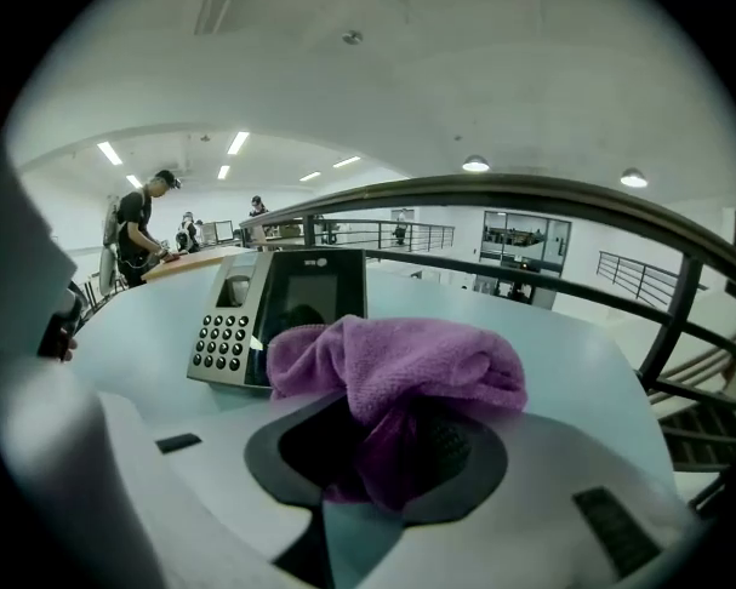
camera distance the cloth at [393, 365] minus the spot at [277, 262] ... -89 mm.
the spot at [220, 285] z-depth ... 151 mm.
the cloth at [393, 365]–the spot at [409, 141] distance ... 4247 mm.
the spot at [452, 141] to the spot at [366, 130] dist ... 2134 mm.
